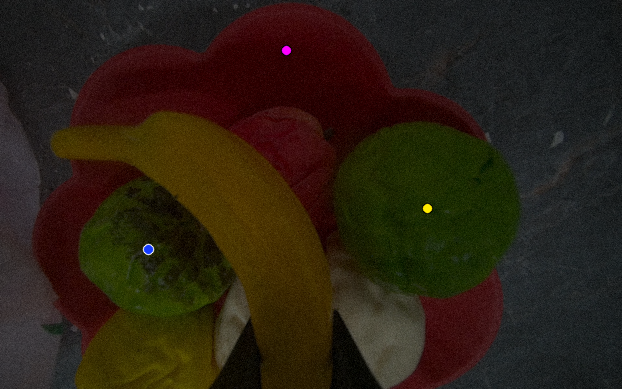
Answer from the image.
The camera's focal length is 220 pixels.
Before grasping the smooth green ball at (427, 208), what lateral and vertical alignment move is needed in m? 0.044 m right, 0.051 m up
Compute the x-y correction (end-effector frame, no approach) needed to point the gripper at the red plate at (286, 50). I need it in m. 0.004 m left, 0.098 m up
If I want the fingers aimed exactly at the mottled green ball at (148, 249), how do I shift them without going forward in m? 0.064 m left, 0.025 m up
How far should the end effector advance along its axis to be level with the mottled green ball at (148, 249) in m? about 0.014 m
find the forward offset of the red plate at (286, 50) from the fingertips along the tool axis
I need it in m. about 0.060 m
